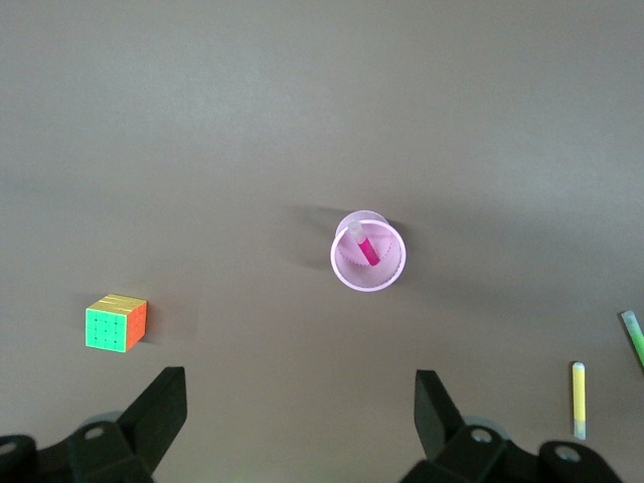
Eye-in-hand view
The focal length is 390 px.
Exercise: find the lateral displacement from the fingertips to the pink cup. In m, please.
Probably 0.064 m right.
Vertically, in the gripper's view, how far is the pink marker from the jaws' center line in m?
Roughly 0.054 m up.
Could you estimate how far the pink marker is from the camera in m?
0.448 m or so.
What is the projected distance from the fingertips to the pink cup along the approach direction in m?
0.360 m from the fingertips.
How far do I need to slide sideways to line up with the pink marker in m?
That's 0.046 m right.
